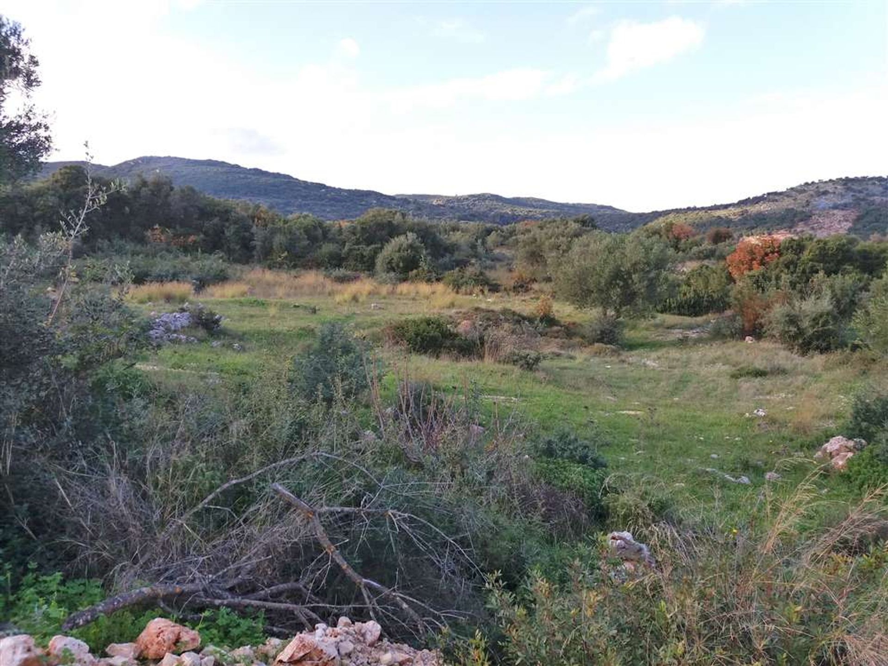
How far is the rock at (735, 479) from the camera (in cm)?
692.2
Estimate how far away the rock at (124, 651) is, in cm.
231.6
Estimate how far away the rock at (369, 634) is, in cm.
277.1
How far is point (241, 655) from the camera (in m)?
2.43
